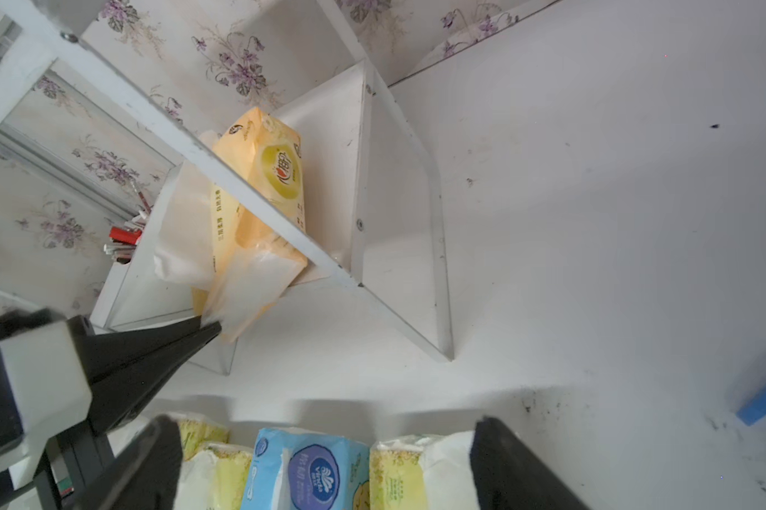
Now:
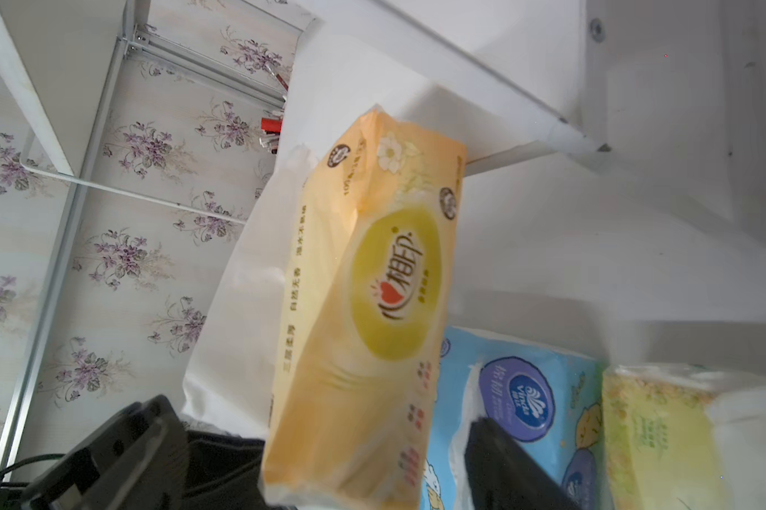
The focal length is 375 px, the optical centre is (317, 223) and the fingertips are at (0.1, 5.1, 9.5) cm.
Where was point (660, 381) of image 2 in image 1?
[400, 449]
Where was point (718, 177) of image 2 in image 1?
[430, 318]
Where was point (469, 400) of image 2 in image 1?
[279, 487]
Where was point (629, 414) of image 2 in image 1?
[384, 478]
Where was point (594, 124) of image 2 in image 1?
[356, 271]
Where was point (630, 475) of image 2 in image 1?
out of view
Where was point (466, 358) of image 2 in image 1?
[280, 452]
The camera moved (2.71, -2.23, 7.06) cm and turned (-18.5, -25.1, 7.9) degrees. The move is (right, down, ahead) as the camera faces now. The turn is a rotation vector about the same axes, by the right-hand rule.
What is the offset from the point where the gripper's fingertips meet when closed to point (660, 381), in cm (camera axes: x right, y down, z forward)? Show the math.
In image 1: (400, 449)
Lens distortion: small, but non-square pixels can throw off triangulation
Depth by eye ≈ 18.2 cm
Right of the camera ≈ 16.7 cm
Down from the camera ≈ 7.2 cm
From the fingertips = (right, down, depth) − fingertips = (16.7, 7.2, 18.2) − (0.1, 5.1, 9.5) = (16.6, 2.1, 8.7) cm
Between the fingers? no
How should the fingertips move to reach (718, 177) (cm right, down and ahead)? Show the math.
In image 1: (430, 318)
Lens distortion: small
With the camera's turn undone = (430, 318) rotated by (18.5, 25.1, -7.9) degrees = (654, 168)
Shift in x = 654 − 718 = -64 px
Pixels from centre = 654 − 317 = 337 px
Depth = (focal length × move right − pixels from centre × move ahead) ÷ shift = (375 × 2.71 − 337 × 7.06) ÷ (-64) = (1016.25 − 2379.22) ÷ (-64) = -1362.97 ÷ (-64) = 21.3 cm
Right of the camera ≈ 22.9 cm
Down from the camera ≈ -2.5 cm
From the fingertips = (right, down, depth) − fingertips = (22.9, -2.5, 21.3) − (0.1, 5.1, 9.5) = (22.8, -7.6, 11.8) cm
Between the fingers? no
